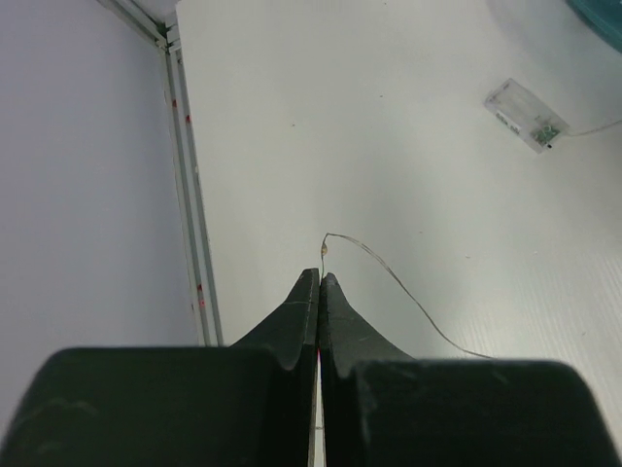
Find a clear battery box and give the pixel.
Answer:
(525, 117)

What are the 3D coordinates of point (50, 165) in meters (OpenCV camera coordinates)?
(-0.272, -0.070, 0.384)

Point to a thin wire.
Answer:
(399, 282)

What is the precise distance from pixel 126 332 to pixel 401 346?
0.975 ft

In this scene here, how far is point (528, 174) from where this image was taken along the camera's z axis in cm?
37.8

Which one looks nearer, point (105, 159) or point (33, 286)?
point (33, 286)

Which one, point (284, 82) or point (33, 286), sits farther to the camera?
point (284, 82)

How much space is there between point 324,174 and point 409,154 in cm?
10.0

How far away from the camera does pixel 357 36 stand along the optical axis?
0.47m

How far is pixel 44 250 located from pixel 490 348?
434 mm

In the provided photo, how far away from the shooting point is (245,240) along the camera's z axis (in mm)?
471

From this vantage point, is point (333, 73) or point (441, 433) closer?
point (441, 433)

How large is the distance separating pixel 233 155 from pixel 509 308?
1.210 feet

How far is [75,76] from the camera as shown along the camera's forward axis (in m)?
0.45

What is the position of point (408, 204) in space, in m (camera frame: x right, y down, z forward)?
(0.100, -0.032, 0.412)

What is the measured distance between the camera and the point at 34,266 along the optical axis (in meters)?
0.34

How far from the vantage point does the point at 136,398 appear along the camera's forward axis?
32 millimetres

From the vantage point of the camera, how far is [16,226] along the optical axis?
0.33m

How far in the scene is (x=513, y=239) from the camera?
1.221ft
